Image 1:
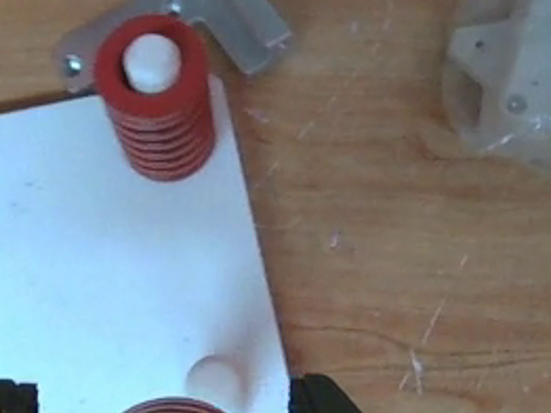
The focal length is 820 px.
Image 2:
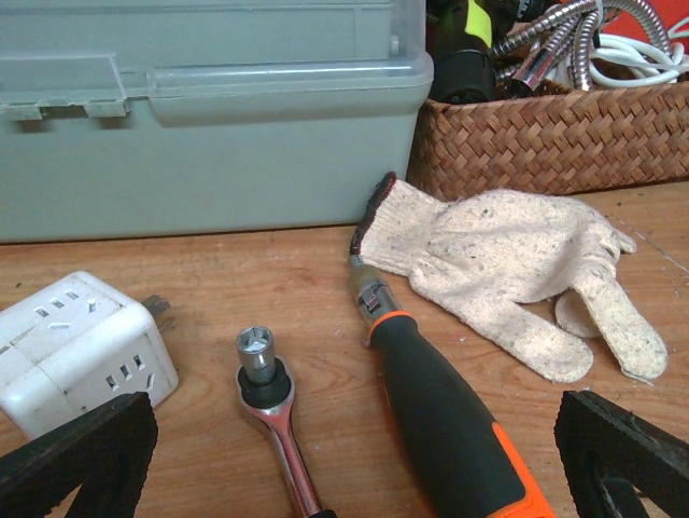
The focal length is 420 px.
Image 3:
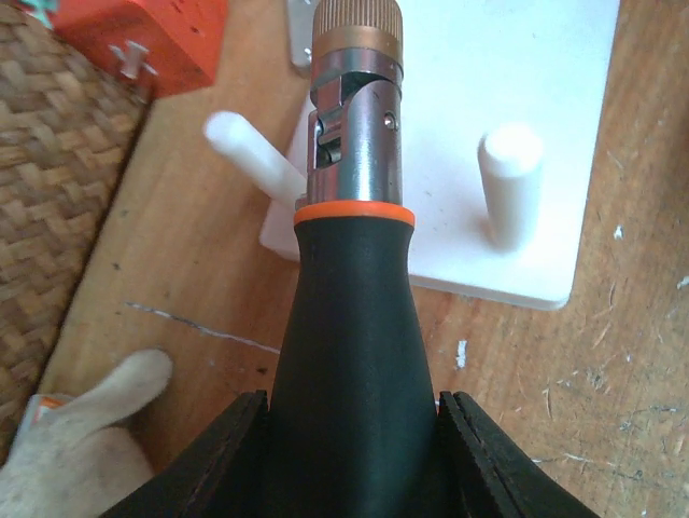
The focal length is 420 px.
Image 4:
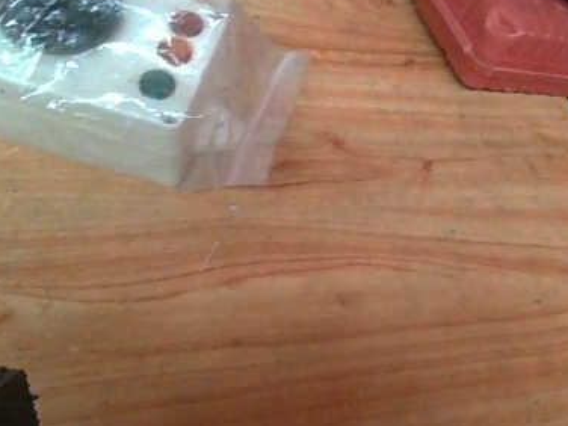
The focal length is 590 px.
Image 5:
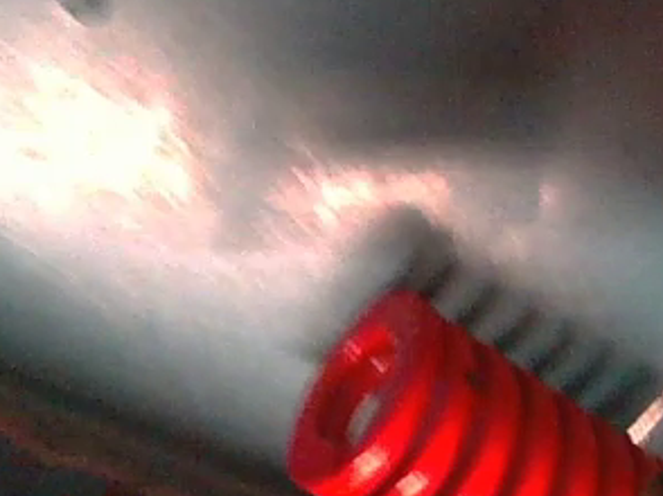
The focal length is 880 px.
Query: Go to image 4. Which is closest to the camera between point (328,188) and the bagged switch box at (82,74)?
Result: The bagged switch box at (82,74)
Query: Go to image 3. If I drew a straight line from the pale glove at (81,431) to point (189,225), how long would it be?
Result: 10.3 centimetres
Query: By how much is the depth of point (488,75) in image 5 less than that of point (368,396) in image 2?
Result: 9.1 centimetres
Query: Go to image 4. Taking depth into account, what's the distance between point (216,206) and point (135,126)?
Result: 4.2 centimetres
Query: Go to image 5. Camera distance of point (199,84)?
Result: 11.7 centimetres
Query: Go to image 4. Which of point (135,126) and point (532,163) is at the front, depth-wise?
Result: Point (135,126)
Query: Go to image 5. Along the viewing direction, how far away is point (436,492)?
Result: 11.3 centimetres
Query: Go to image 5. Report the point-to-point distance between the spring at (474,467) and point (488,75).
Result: 5.1 centimetres
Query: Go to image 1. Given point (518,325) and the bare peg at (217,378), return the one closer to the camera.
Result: The bare peg at (217,378)
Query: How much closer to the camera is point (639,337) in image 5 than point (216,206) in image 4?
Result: 7.9 centimetres
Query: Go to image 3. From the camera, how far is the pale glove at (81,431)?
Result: 16.6 centimetres
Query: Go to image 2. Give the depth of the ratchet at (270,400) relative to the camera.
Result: 18.8 centimetres
